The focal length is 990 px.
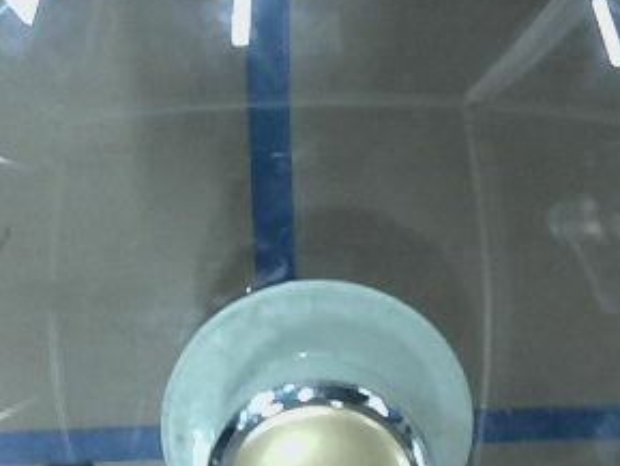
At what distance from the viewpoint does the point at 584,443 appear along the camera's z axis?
0.256 m

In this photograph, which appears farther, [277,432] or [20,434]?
[20,434]

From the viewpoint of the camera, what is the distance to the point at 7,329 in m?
0.245

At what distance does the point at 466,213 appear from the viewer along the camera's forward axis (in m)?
0.247

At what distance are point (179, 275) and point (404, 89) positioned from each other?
0.071 m

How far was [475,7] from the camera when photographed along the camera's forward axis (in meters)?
0.235

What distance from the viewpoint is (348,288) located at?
221mm

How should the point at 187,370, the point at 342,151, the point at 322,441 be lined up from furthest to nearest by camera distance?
the point at 342,151
the point at 187,370
the point at 322,441

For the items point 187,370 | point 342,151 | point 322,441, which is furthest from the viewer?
point 342,151

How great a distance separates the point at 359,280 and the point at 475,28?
67mm

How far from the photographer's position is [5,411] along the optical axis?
9.77 inches

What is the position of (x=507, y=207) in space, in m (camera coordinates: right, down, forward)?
(0.049, -0.006, 0.247)

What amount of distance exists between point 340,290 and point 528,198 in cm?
5.9

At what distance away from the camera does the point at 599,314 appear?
0.251 metres

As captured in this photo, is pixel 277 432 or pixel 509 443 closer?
pixel 277 432

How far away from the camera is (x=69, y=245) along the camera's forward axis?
9.51 inches

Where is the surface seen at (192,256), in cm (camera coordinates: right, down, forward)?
(-2.9, 0.6, 24.4)

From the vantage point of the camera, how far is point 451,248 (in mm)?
250

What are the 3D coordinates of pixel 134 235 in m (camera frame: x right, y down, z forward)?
(-0.043, 0.001, 0.242)

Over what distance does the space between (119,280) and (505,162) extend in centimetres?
9.9

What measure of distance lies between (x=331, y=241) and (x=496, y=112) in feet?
0.167

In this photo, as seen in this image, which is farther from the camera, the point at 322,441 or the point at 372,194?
the point at 372,194

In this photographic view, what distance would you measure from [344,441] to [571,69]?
0.112 metres
